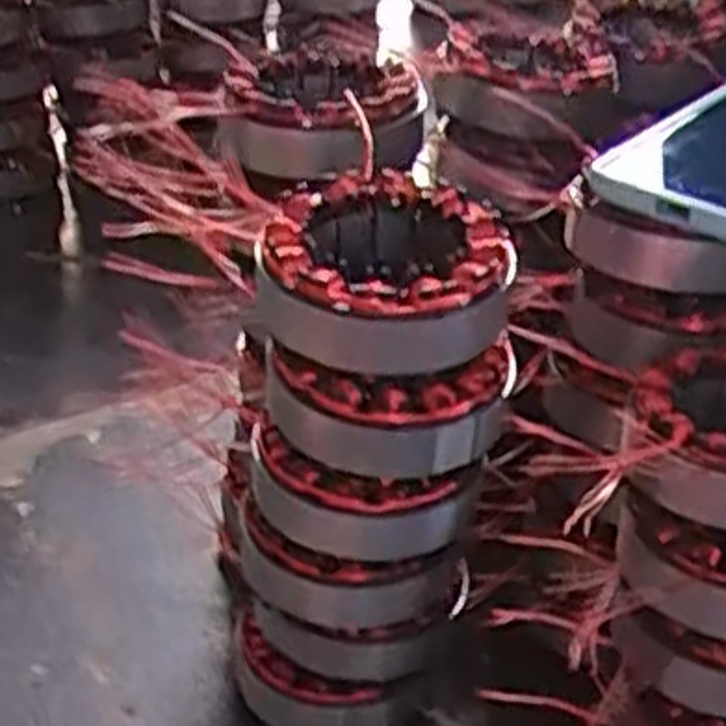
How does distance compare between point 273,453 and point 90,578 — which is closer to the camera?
point 273,453

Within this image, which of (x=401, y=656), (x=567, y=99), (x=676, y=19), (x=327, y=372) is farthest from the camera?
(x=676, y=19)

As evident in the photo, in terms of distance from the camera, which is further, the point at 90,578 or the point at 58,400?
the point at 58,400

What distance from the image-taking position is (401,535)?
438mm

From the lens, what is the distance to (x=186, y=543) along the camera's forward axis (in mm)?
630

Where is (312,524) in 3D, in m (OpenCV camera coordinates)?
(-0.018, 0.059, 0.447)

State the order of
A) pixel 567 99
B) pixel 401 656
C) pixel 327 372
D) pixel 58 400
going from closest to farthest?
1. pixel 327 372
2. pixel 401 656
3. pixel 567 99
4. pixel 58 400

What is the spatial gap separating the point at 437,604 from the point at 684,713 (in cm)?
10.3

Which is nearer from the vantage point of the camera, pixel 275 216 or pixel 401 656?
pixel 275 216

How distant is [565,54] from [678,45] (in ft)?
0.212

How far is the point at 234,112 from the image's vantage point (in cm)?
51.6

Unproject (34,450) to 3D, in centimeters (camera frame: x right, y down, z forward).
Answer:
(-18.2, 4.9, 69.3)

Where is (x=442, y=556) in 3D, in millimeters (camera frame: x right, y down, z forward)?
(30, 73, 457)

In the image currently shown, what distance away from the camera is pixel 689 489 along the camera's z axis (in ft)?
1.281

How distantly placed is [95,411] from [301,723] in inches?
10.82

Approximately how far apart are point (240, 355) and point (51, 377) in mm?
250

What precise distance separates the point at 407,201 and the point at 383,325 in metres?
0.078

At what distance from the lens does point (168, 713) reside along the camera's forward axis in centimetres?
54.3

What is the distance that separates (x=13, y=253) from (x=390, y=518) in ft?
1.962

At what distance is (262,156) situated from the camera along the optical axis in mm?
524

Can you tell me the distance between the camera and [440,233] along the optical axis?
441mm

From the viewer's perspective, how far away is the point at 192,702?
0.549 m

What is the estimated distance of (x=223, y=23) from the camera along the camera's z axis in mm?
1046
